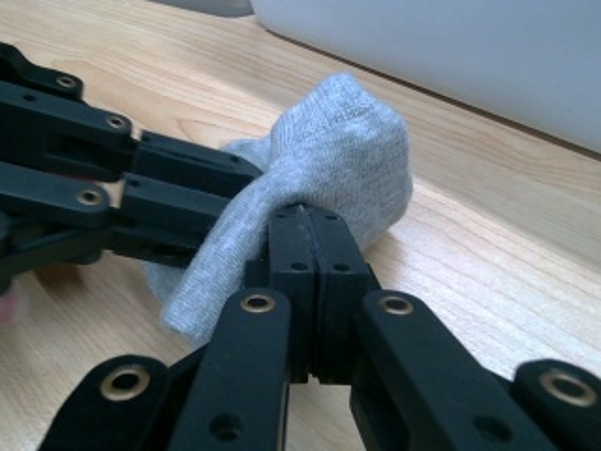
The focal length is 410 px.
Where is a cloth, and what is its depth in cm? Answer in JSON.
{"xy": [331, 155], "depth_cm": 8.9}
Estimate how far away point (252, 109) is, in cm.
19.7
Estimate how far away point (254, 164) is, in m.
0.12
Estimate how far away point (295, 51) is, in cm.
21.9
